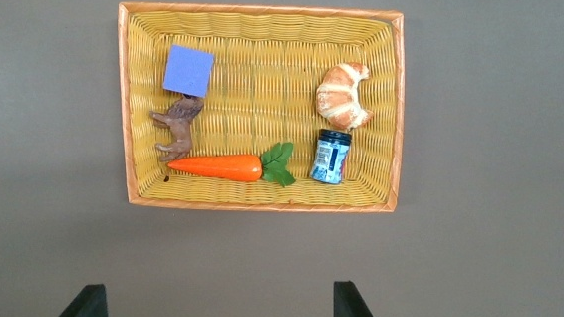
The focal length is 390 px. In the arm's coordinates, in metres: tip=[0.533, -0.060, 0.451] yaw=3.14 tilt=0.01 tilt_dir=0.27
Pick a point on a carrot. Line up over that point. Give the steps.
Carrot: pixel (246, 166)
Spot straight below the gripper: (240, 152)
Offset right in the picture ~ 0.009 m
Offset up in the picture ~ -0.019 m
Picture right, in the arm's axes = (cos(yaw), sin(yaw)) = (cos(3.14), sin(3.14)) = (-1.000, 0.002)
Picture up, in the arm's axes = (-sin(yaw), cos(yaw)) = (-0.002, -1.000)
Move = offset right * picture right + offset up * picture up = 0.009 * (-1.000, 0.002) + (-0.019) * (-0.002, -1.000) = (-0.009, 0.019) m
Target = tip + move = (0.533, -0.060) + (-0.009, 0.019) = (0.524, -0.041) m
Distance to move = sqrt((-0.009)**2 + 0.019**2) = 0.021 m
Already lined up (within 0.02 m)? 0.021 >= 0.02, so no
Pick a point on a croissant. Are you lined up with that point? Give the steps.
Croissant: pixel (337, 94)
Spot straight below the gripper: (240, 152)
Offset right in the picture ~ 0.142 m
Offset up in the picture ~ 0.088 m
Picture right, in the arm's axes = (cos(yaw), sin(yaw)) = (cos(3.14), sin(3.14)) = (-1.000, 0.002)
Picture up, in the arm's axes = (-sin(yaw), cos(yaw)) = (-0.002, -1.000)
Move = offset right * picture right + offset up * picture up = 0.142 * (-1.000, 0.002) + 0.088 * (-0.002, -1.000) = (-0.142, -0.088) m
Target = tip + move = (0.533, -0.060) + (-0.142, -0.088) = (0.391, -0.148) m
Distance to move = sqrt((-0.142)**2 + (-0.088)**2) = 0.167 m
Lined up (within 0.02 m)? 0.167 >= 0.02, so no
